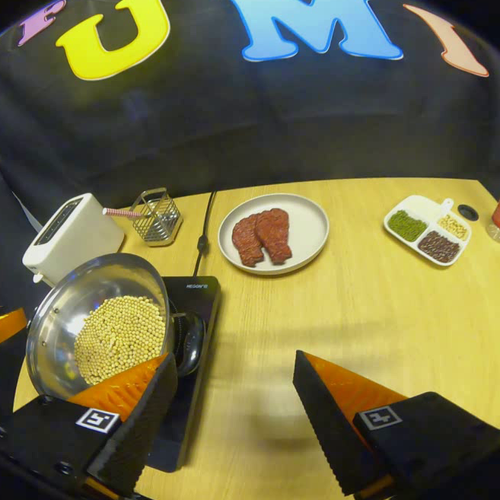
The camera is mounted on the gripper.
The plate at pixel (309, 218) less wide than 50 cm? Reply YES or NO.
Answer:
YES
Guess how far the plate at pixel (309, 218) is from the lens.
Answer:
Close to 458 mm.
